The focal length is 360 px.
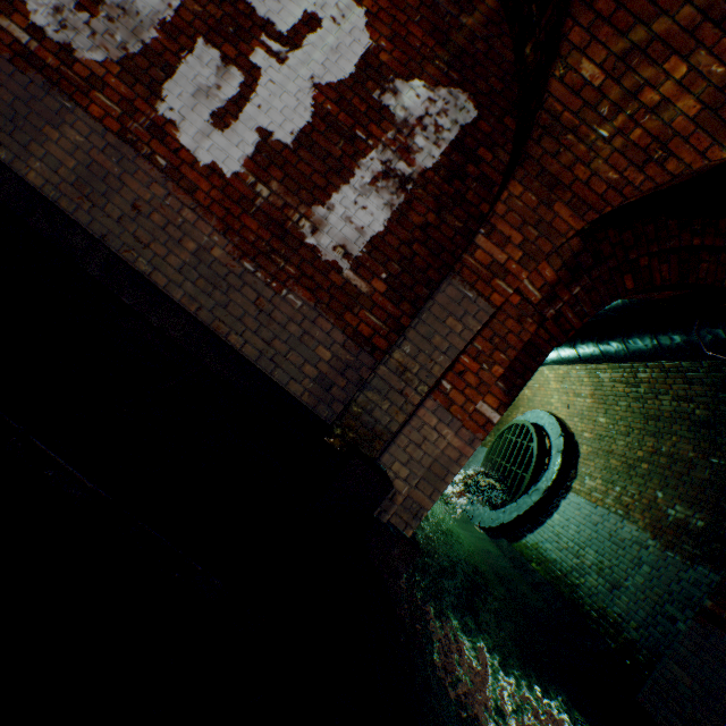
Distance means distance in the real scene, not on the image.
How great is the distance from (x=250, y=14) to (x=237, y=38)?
24cm

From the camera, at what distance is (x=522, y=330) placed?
9.84ft

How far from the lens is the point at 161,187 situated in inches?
117

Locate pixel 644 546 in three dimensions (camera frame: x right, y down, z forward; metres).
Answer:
(4.25, 2.76, 5.47)

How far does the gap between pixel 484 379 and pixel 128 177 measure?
3.34 metres

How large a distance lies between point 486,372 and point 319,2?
3442mm

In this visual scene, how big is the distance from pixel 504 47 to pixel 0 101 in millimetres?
4215

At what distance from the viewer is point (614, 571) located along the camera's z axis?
18.4ft

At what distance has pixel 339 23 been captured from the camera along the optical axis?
310 centimetres

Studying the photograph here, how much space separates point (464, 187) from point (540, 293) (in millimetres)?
1109

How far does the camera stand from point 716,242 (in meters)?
3.10

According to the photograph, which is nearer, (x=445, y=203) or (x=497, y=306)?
(x=497, y=306)

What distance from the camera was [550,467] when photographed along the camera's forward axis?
8.02 meters

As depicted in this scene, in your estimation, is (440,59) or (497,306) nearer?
(497,306)

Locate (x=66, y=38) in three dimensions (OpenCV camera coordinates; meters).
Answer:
(-2.43, -2.66, 2.97)

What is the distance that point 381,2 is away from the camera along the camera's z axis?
3.13m

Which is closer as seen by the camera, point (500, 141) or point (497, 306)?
point (497, 306)

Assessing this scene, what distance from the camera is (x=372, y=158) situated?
3.08m

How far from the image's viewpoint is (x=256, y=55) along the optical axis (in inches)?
120

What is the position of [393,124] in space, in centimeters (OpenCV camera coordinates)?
(26, -204, 310)

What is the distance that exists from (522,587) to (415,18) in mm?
7983
